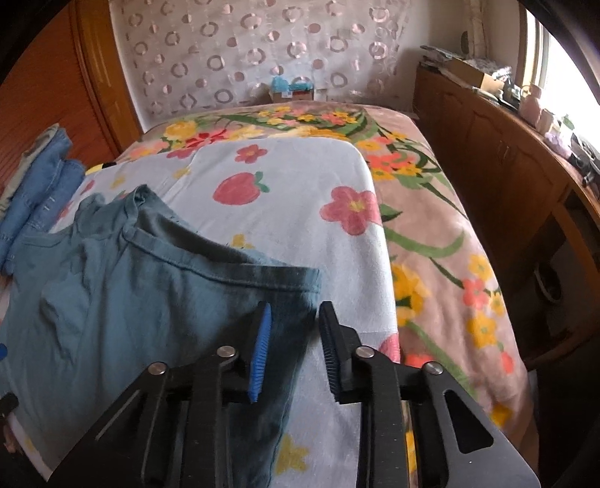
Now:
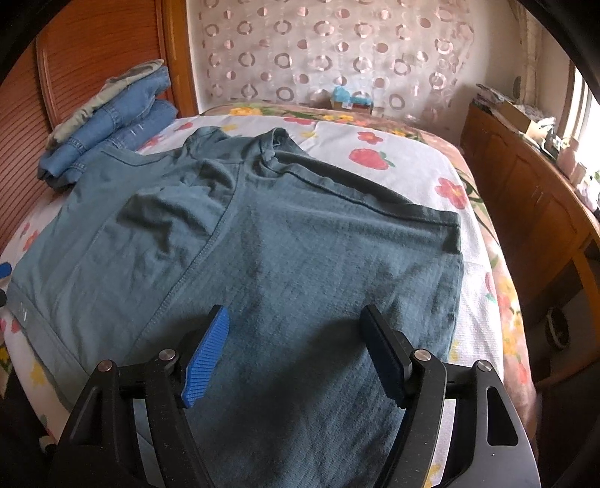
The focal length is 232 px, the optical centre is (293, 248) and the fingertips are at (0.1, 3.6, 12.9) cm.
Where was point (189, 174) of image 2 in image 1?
[75, 259]
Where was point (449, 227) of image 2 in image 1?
[288, 294]
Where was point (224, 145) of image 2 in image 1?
[99, 215]
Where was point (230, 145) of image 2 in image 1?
[103, 215]
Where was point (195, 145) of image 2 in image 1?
[81, 221]
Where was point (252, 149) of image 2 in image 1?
[119, 216]
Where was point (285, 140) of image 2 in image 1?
[149, 195]
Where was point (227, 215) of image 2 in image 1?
[91, 309]
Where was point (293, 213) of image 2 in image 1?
[133, 299]
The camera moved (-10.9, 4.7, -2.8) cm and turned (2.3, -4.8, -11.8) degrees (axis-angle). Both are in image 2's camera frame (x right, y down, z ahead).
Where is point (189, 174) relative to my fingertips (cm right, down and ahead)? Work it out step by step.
Match in image 1: (75, 259)
Lens distortion: too large to triangulate
Depth by eye ≈ 20.8 cm
Right of the camera ≈ -10.5 cm
Down from the camera ≈ -7.5 cm
Offset = (right, down, depth) - fingertips = (-10.5, -7.5, 20.8) - (0.1, 3.6, 12.9) = (-10.6, -11.1, 7.9) cm
Between the fingers? no
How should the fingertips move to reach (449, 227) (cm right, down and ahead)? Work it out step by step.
Match in image 1: (288, 294)
Lens distortion: too large to triangulate
Depth by eye ≈ 14.9 cm
Right of the camera ≈ 12.0 cm
Down from the camera ≈ -1.6 cm
Offset = (right, down, depth) - fingertips = (12.0, -1.6, 14.9) - (0.1, 3.6, 12.9) = (11.9, -5.2, 2.0) cm
Between the fingers? no
